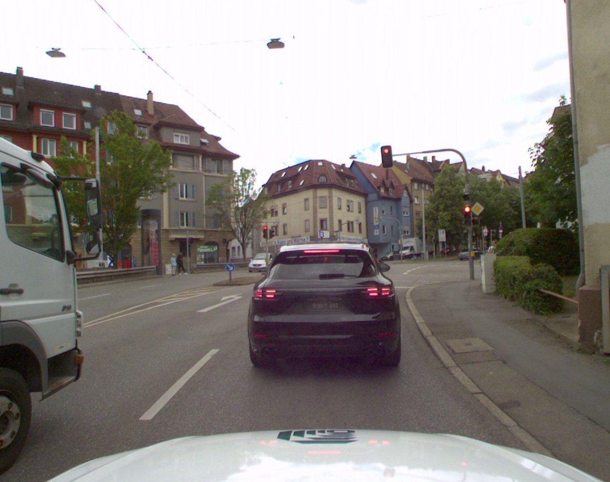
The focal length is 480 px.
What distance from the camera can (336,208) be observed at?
70467mm

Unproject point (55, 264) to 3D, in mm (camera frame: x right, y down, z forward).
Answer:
(-2168, 206, 4136)

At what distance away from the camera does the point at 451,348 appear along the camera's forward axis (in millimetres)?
6750

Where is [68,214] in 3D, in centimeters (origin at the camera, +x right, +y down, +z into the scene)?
(-201, -22, 406)

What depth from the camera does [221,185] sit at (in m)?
52.2

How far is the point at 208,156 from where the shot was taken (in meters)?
57.4

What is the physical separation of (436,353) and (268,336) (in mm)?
2583

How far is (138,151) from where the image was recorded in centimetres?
3148

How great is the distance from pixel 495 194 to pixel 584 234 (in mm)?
72841

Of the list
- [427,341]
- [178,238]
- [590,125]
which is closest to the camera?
[590,125]

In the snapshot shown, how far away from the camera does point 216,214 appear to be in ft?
189

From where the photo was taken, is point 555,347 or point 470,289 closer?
point 555,347

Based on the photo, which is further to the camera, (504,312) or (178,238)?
(178,238)

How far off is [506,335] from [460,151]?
14388mm

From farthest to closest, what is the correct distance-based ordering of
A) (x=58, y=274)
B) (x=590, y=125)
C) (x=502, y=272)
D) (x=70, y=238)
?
(x=502, y=272), (x=590, y=125), (x=58, y=274), (x=70, y=238)

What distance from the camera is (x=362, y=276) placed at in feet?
18.7

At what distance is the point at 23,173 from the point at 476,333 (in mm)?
6610

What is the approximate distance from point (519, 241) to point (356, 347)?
11969 mm

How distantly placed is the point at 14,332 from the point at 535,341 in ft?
21.0

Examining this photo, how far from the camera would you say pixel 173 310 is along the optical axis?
40.9 feet

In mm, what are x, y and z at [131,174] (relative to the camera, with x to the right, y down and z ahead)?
(-11080, -4127, 30455)

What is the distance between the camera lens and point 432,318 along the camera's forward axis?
9269 mm

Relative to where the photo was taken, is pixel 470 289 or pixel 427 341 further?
pixel 470 289
